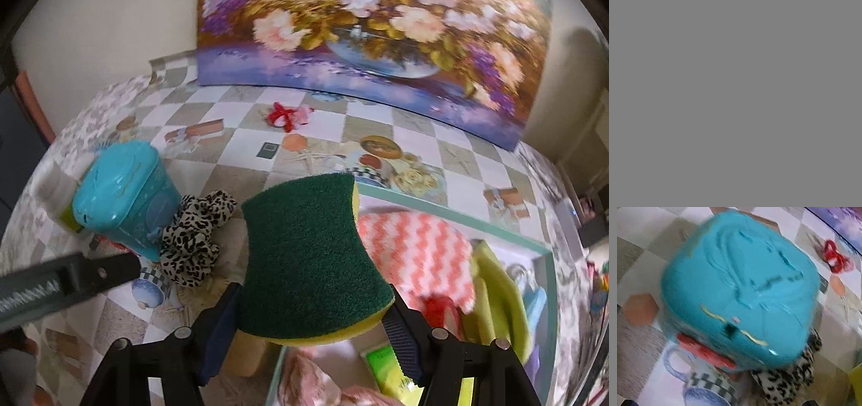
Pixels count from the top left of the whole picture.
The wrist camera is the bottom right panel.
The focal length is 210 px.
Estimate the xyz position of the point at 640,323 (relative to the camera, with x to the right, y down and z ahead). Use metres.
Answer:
(-0.080, 0.012, 0.157)

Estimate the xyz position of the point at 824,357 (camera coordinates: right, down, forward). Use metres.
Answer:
(0.095, 0.053, 0.215)

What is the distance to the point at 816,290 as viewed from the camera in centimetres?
12.2

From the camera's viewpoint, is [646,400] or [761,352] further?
[646,400]

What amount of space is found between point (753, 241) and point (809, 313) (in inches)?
1.95

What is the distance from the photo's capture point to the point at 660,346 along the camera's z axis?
15.6 centimetres

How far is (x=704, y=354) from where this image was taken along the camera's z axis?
0.427 ft

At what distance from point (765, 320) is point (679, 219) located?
175mm

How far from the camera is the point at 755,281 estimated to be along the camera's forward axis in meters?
0.102

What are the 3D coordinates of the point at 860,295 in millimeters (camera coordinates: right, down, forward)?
(191, -25, 291)

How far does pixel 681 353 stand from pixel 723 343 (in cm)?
7.9

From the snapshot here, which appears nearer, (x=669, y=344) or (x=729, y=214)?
(x=729, y=214)

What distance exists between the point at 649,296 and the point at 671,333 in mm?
52

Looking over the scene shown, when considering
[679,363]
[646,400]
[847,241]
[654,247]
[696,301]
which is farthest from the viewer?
[847,241]

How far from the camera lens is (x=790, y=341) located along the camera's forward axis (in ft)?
0.329

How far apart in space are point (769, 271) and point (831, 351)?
0.160 m

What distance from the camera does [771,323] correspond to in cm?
9.8

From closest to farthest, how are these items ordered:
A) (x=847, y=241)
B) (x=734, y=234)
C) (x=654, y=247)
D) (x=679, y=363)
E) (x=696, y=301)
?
(x=696, y=301)
(x=734, y=234)
(x=679, y=363)
(x=654, y=247)
(x=847, y=241)

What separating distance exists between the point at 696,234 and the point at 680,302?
4.2cm

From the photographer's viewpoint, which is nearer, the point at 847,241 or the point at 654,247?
the point at 654,247

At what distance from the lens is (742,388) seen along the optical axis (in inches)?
6.61

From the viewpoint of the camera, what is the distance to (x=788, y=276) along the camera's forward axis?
0.112 m

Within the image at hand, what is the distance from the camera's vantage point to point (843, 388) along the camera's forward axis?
8.28 inches
